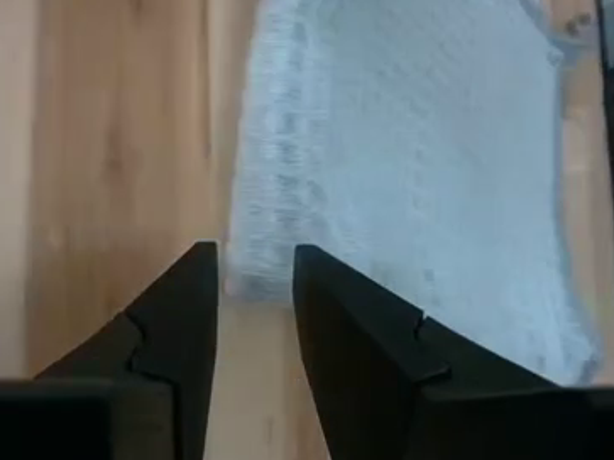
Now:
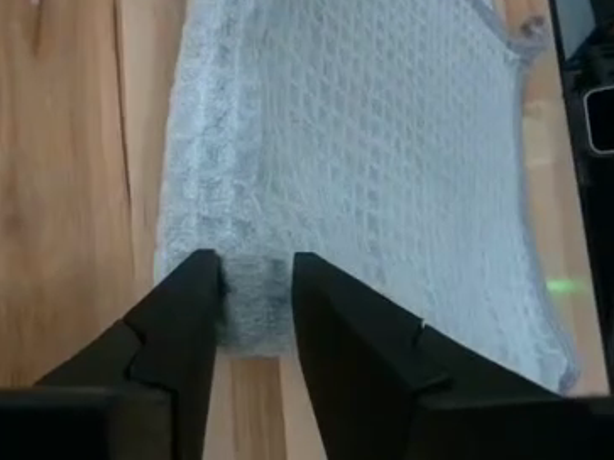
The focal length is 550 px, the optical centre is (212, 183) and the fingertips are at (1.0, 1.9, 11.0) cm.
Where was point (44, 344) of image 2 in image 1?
[135, 275]
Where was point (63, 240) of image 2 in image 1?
[153, 186]
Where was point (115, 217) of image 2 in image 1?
[198, 165]
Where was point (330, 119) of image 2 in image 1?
[384, 101]
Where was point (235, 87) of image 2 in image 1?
[309, 60]
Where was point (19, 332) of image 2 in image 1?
[115, 262]
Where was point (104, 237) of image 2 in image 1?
[187, 184]
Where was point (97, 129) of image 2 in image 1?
[185, 88]
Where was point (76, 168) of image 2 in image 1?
[167, 121]
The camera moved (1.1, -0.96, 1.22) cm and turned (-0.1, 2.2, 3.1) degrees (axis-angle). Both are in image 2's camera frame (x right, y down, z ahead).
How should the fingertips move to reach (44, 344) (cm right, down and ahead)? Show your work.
In image 1: (135, 275)
Lens distortion: small
Without the rotation = (135, 275) rotated by (0.1, -2.2, -3.1) degrees = (118, 279)
Shift in x = 118 - 44 = 74 px
Pixels from centre = 118 - 212 = -94 px
Depth = (focal length × move right - pixels from centre × move ahead) / shift = (550 × 1.1 - (-94) × 1.22) / 74 = (605 - (-114.68)) / 74 = 719.68 / 74 = 9.7 cm
Right of the camera = (x - centre x) × depth / focal length = (44 - 212) × 9.7 / 550 = -3.0 cm
Down from the camera = (y - centre y) × depth / focal length = (344 - 183) × 9.7 / 550 = 2.8 cm
From the fingertips = (right, down, depth) - fingertips = (-3.0, 2.8, 9.7) - (1.0, 1.9, 11.0) = (-4.0, 0.9, -1.3) cm
Between the fingers? maybe
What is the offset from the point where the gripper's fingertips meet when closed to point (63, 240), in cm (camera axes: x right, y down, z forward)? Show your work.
In image 1: (153, 186)
Lens distortion: small
Without the rotation = (153, 186) rotated by (0.1, -2.2, -3.1) degrees = (132, 189)
Shift in x = 132 - 63 = 69 px
Pixels from centre = 132 - 212 = -80 px
Depth = (focal length × move right - pixels from centre × move ahead) / shift = (550 × 1.1 - (-80) × 1.22) / 69 = (605 - (-97.6)) / 69 = 702.6 / 69 = 10.2 cm
Right of the camera = (x - centre x) × depth / focal length = (63 - 212) × 10.2 / 550 = -2.8 cm
Down from the camera = (y - centre y) × depth / focal length = (240 - 183) × 10.2 / 550 = 1.1 cm
From the fingertips = (right, down, depth) - fingertips = (-2.8, 1.1, 10.2) - (1.0, 1.9, 11.0) = (-3.8, -0.8, -0.8) cm
Between the fingers? maybe
